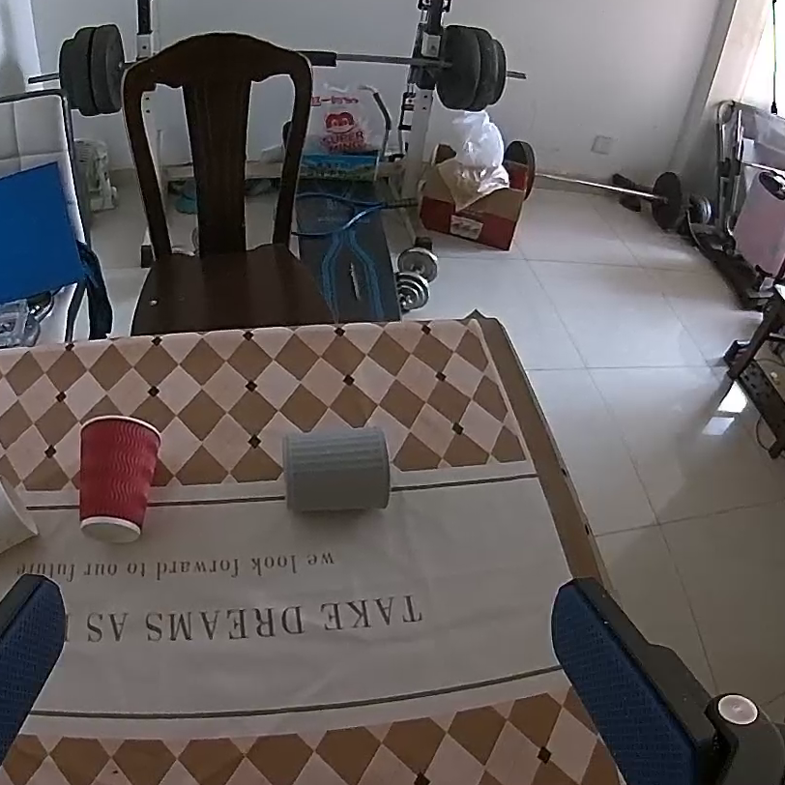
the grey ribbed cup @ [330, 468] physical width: 102 millimeters
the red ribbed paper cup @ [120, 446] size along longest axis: 129 millimeters
